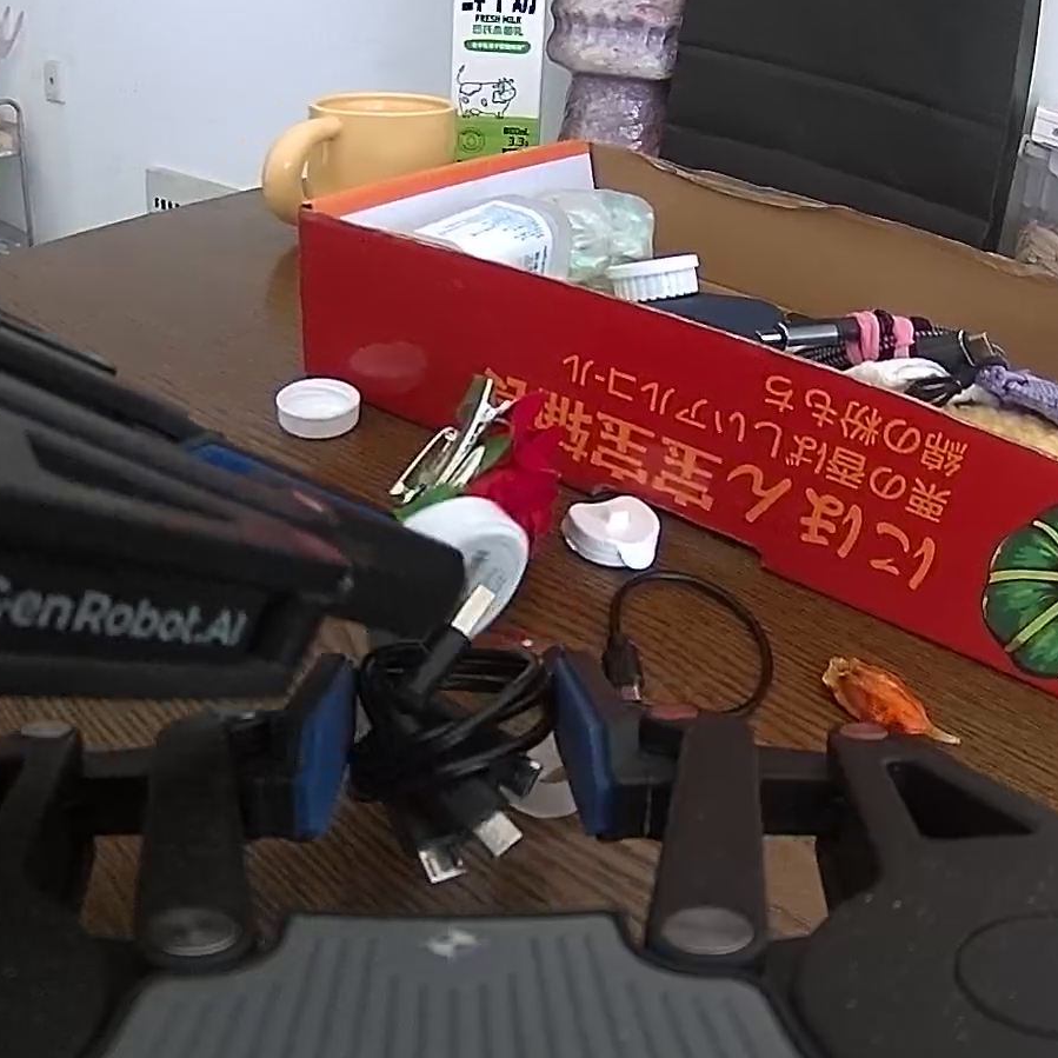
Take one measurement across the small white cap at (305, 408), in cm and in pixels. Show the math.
Physical size: about 3.0 cm
Edge pixels: (277, 408), (359, 408)
Size in the image = 359 - 277 = 82 px
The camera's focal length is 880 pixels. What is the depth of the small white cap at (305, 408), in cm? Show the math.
Distance = focal length * physical size / size in the image = 880 * 3.0 / 82 = 32.2 cm
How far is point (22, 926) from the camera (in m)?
0.052
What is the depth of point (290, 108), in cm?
106.6
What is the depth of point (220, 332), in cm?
39.1
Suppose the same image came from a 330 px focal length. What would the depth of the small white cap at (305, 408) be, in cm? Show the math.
Distance = focal length * physical size / size in the image = 330 * 3.0 / 82 = 12.1 cm
